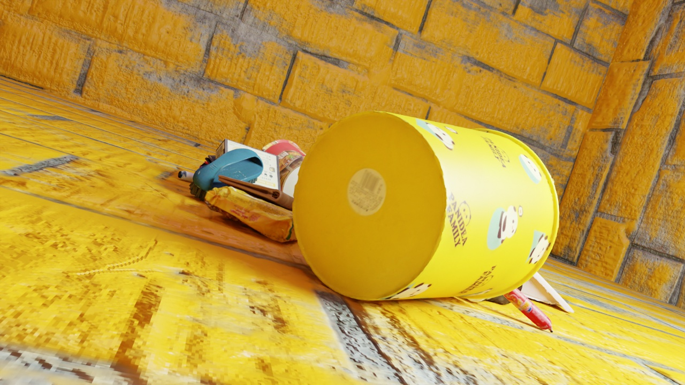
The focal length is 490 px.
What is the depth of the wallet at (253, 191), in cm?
74.4
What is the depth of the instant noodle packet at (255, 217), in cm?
66.6
